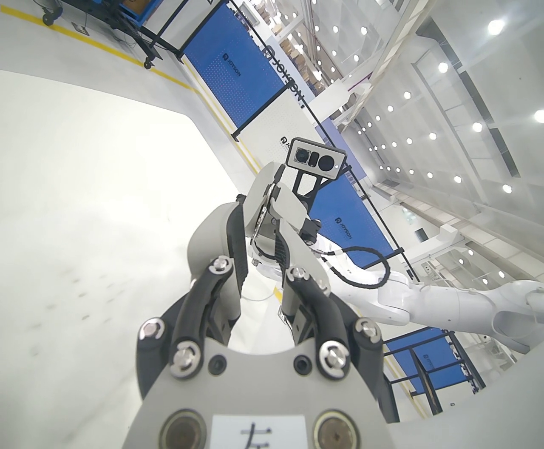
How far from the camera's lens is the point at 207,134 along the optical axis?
2.423m

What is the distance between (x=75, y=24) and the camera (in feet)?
4.499

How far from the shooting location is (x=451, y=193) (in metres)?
5.742

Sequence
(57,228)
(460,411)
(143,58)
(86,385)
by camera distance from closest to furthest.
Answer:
1. (86,385)
2. (57,228)
3. (460,411)
4. (143,58)

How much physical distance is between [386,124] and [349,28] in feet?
9.721

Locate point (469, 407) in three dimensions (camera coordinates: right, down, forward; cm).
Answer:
(32.6, 29.2, 27.6)

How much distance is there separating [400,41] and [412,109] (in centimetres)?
180.2

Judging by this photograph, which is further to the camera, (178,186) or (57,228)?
(178,186)

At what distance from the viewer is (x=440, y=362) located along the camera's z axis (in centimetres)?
302.5

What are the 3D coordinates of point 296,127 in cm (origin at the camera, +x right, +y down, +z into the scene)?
(45.3, -137.1, 284.7)

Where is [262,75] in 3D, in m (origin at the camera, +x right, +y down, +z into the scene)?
(-0.027, -2.043, 2.732)

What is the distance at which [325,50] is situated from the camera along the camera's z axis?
6151 millimetres

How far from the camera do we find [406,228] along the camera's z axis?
5.957 meters

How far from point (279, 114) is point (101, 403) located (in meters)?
3.213

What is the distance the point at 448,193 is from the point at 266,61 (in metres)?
6.518

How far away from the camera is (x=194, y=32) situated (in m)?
2.731

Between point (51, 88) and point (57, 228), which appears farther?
point (51, 88)

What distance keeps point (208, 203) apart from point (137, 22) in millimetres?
2998

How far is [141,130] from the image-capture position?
424mm

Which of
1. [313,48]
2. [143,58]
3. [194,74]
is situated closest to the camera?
[143,58]

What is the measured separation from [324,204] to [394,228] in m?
4.326

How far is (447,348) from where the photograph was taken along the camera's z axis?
295.3 cm

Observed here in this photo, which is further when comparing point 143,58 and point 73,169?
point 143,58
